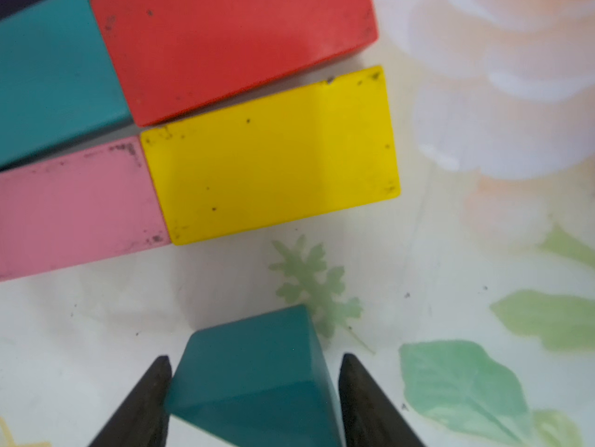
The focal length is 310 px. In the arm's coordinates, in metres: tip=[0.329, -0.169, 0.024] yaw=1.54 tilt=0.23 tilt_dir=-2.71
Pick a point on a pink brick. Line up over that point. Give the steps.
Pink brick: at (70, 210)
Going straight down, the gripper lands at: (259, 375)
Gap right in the image ≈ -0.050 m
Gap up in the image ≈ 0.047 m
Image right, in the arm's axes = (cos(yaw), sin(yaw)) = (cos(1.54), sin(1.54)) = (0.031, 1.000)
Image up, in the arm's axes = (-sin(yaw), cos(yaw)) = (-1.000, 0.031)
Move = gap right × image right + gap up × image up = -0.050 × (0.031, 1.000) + 0.047 × (-1.000, 0.031) = (-0.049, -0.049) m
Goal = tip + move = (0.329, -0.169) + (-0.049, -0.049) = (0.280, -0.218) m
Distance to move = √((-0.049)² + (-0.049)²) = 0.069 m
Lined up already (within 0.02 m)? 0.069 ≥ 0.02, so no
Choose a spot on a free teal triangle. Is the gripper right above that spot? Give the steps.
Free teal triangle: at (251, 388)
Going straight down, the gripper lands at: (259, 375)
Gap right in the image ≈ 0.001 m
Gap up in the image ≈ 0.012 m, ignoring height (the point only appears below the landing spot because of the viewpoint)
Image right, in the arm's axes = (cos(yaw), sin(yaw)) = (cos(1.54), sin(1.54)) = (0.031, 1.000)
Image up, in the arm's axes = (-sin(yaw), cos(yaw)) = (-1.000, 0.031)
Move = gap right × image right + gap up × image up = 0.001 × (0.031, 1.000) + 0.012 × (-1.000, 0.031) = (-0.012, 0.001) m
Goal = tip + move = (0.329, -0.169) + (-0.012, 0.001) = (0.317, -0.168) m
Distance to move = √((-0.012)² + 0.001²) = 0.012 m
Lined up (within 0.02 m)? 0.012 < 0.02, so yes
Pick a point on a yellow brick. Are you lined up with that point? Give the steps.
Yellow brick: at (288, 156)
Going straight down, the gripper lands at: (259, 375)
Gap right in the image ≈ 0.008 m
Gap up in the image ≈ 0.062 m
Image right, in the arm's axes = (cos(yaw), sin(yaw)) = (cos(1.54), sin(1.54)) = (0.031, 1.000)
Image up, in the arm's axes = (-sin(yaw), cos(yaw)) = (-1.000, 0.031)
Move = gap right × image right + gap up × image up = 0.008 × (0.031, 1.000) + 0.062 × (-1.000, 0.031) = (-0.062, 0.010) m
Goal = tip + move = (0.329, -0.169) + (-0.062, 0.010) = (0.267, -0.159) m
Distance to move = √((-0.062)² + 0.010²) = 0.063 m
Lined up (within 0.02 m)? 0.063 ≥ 0.02, so no
